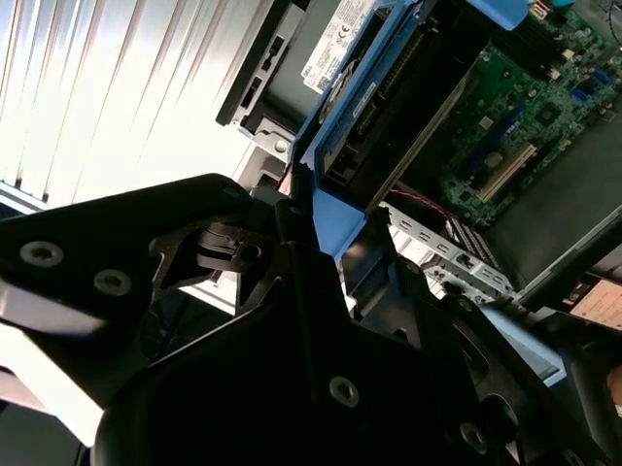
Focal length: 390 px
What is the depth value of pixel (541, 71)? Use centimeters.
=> 41.5 centimeters
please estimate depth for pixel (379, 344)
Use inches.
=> 3.3 inches
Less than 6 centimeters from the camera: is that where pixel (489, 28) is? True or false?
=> false
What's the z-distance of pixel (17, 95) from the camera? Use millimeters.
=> 483 millimeters
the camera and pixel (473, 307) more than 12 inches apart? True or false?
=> false
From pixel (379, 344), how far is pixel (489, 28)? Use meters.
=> 0.109 meters
